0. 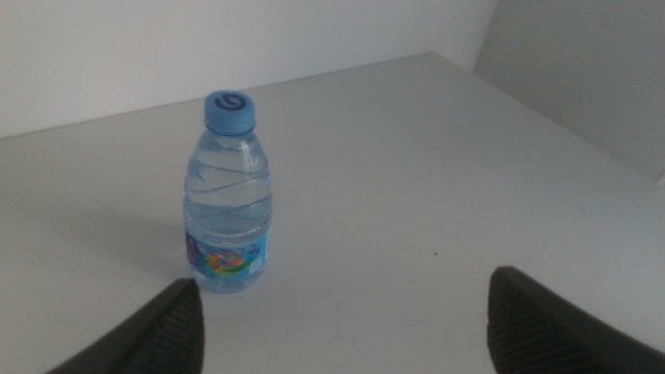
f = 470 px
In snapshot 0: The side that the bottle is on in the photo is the left.
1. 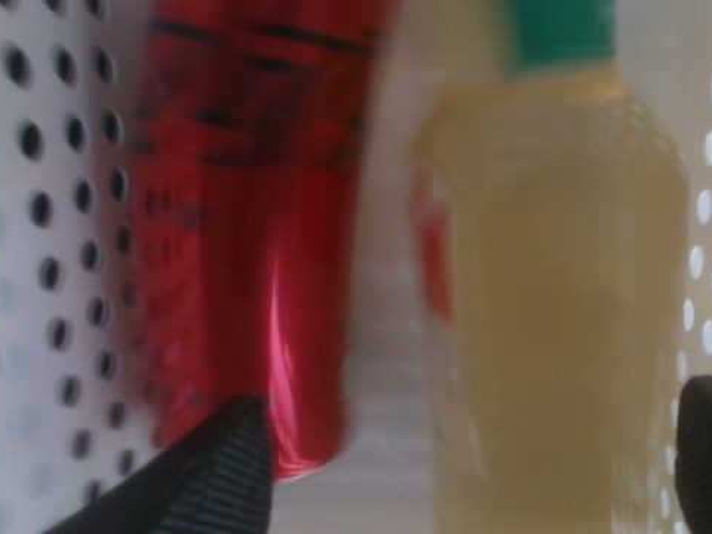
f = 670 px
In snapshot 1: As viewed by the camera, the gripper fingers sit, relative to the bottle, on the left.
